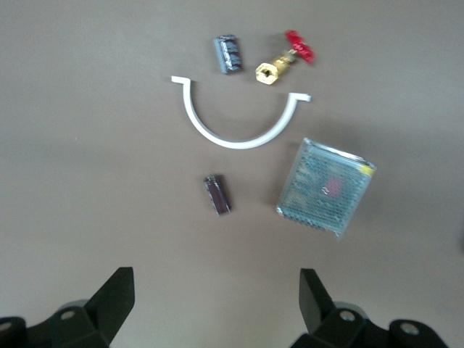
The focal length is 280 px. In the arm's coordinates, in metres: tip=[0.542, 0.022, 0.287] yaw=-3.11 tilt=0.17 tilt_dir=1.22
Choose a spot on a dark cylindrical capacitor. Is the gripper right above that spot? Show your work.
Dark cylindrical capacitor: pixel (217, 195)
Going straight down, the gripper lands at: (239, 169)
Error right in the image ≈ -0.035 m
Error up in the image ≈ -0.040 m
Image right, in the arm's axes = (cos(yaw), sin(yaw)) = (cos(-3.11), sin(-3.11)) = (-1.000, -0.032)
Image up, in the arm's axes = (-sin(yaw), cos(yaw)) = (0.032, -1.000)
Move = error right * image right + error up * image up = -0.035 * (-1.000, -0.032) + (-0.040) * (0.032, -1.000) = (0.034, 0.041) m
Goal = tip + move = (0.542, 0.022) + (0.034, 0.041) = (0.576, 0.063) m
Length of the move = sqrt(0.034^2 + 0.041^2) = 0.053 m
Lined up (within 0.02 m)? 0.053 >= 0.02, so no
